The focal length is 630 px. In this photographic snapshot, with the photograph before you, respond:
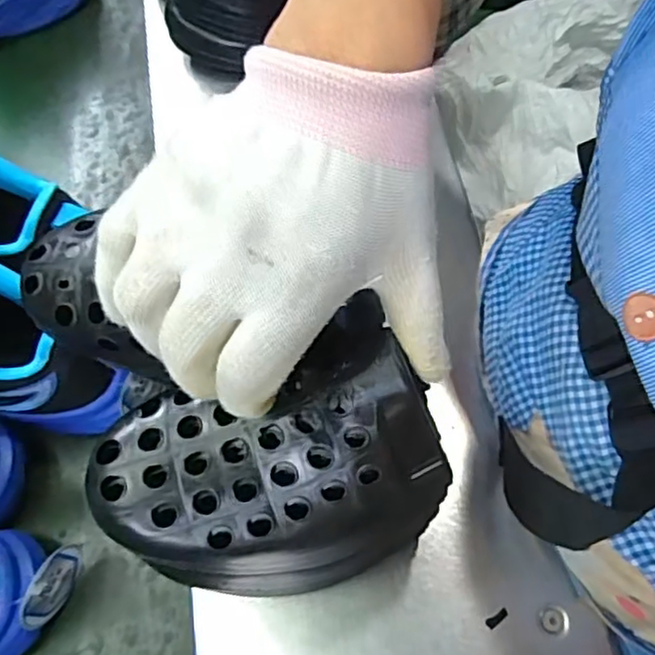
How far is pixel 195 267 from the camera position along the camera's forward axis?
20.8 cm

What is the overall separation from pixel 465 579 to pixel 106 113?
497 millimetres

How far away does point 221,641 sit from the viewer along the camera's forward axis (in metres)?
0.371

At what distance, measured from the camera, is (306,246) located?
0.198 metres

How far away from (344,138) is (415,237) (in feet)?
0.144

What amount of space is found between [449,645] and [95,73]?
0.581 metres

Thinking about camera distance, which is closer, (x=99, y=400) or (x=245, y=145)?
(x=245, y=145)

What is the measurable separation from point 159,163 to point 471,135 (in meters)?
0.611

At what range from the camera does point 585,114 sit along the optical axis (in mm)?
702

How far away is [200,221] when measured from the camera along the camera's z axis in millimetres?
205

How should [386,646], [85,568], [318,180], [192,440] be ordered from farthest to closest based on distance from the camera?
[85,568] > [386,646] > [192,440] > [318,180]

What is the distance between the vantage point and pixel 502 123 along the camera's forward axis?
2.418ft

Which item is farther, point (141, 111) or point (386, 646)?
point (141, 111)

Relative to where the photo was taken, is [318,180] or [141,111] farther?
[141,111]

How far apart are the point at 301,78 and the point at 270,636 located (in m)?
0.309

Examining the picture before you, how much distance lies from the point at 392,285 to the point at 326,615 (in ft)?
0.761

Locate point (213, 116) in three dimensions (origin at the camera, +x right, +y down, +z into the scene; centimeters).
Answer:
(-3.5, -6.8, 21.1)

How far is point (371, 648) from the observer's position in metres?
0.357

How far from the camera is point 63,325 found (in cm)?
28.8

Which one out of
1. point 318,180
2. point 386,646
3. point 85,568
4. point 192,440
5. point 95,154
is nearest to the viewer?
point 318,180

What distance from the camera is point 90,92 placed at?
61.5 cm

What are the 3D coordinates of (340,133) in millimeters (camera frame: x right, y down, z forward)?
(5, -61, 199)

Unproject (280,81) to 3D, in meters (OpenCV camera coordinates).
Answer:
(-0.013, -0.077, 0.202)
